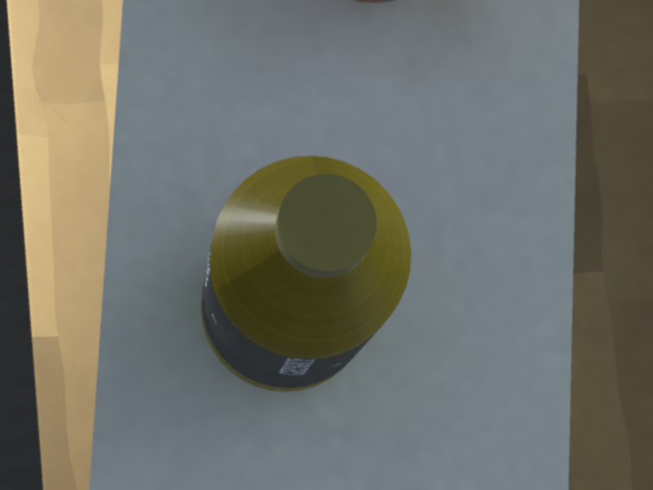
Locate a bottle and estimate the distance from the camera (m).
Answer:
(302, 272), 0.575 m

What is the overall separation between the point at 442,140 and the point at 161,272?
0.13 m

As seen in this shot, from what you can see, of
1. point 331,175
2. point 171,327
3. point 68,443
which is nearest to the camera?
point 331,175

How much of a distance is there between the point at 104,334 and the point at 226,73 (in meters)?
0.12

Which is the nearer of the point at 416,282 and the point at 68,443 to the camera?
the point at 416,282

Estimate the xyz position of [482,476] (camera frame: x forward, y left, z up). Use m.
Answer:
(0.736, -0.061, -0.091)

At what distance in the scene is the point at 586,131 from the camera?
4.832 feet

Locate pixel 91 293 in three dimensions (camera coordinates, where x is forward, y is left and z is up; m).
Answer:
(1.413, 0.177, -0.037)

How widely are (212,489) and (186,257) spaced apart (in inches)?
3.60

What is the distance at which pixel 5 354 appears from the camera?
2107 mm

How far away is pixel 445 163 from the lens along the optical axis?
757mm

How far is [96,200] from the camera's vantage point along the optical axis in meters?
1.43

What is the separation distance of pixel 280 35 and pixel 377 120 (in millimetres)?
52

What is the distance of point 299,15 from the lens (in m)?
0.76

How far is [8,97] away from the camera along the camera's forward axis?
216.0 cm

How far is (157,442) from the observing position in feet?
2.38

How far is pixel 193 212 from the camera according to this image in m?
0.74

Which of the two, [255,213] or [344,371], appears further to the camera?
[344,371]
